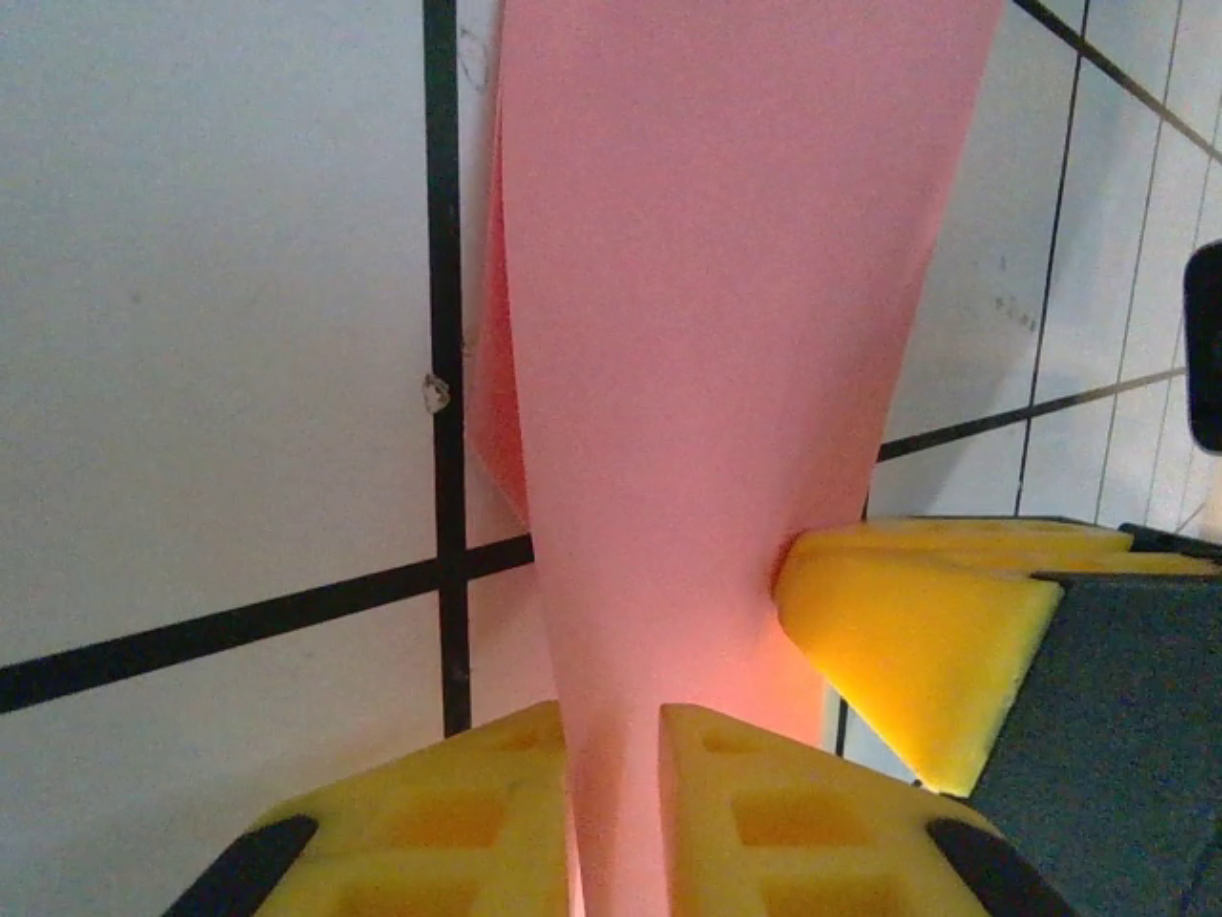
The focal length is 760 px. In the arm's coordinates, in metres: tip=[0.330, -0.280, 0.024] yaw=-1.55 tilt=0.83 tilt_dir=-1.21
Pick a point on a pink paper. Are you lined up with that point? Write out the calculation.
Pink paper: at (728, 170)
Going straight down, the gripper lands at: (556, 704)
Error right in the picture ≈ 0.034 m
Error up in the picture ≈ 0.071 m
Picture right, in the arm's axes = (cos(yaw), sin(yaw)) = (cos(-1.55), sin(-1.55)) = (0.021, -1.000)
Picture up, in the arm's axes = (-sin(yaw), cos(yaw)) = (1.000, 0.021)
Move = error right × picture right + error up × picture up = 0.034 × (0.021, -1.000) + 0.071 × (1.000, 0.021) = (0.072, -0.033) m
Goal = tip + move = (0.330, -0.280) + (0.072, -0.033) = (0.402, -0.313) m
Length of the move = √(0.072² + (-0.033)²) = 0.079 m
Lined up (within 0.02 m)? 0.079 ≥ 0.02, so no
